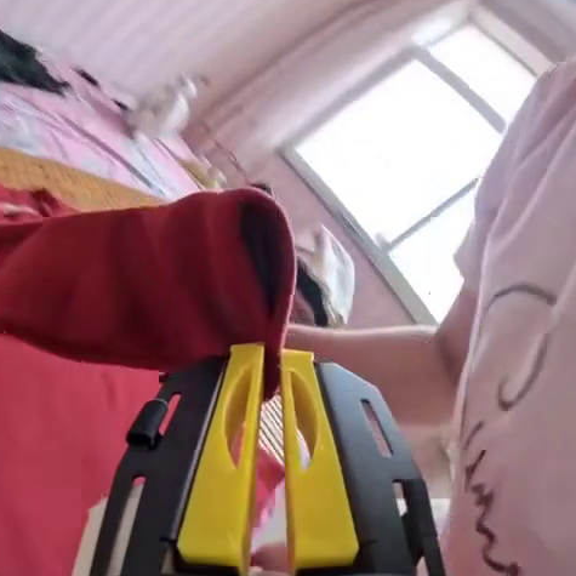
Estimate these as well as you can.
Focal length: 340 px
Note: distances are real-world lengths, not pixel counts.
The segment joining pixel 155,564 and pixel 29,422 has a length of 35.9 cm.
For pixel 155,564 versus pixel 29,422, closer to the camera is pixel 155,564.
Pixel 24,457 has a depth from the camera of 25.5 cm.
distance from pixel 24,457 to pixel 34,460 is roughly 1.1 cm
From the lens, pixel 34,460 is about 26.2 cm away.
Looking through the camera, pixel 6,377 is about 29.2 cm away.
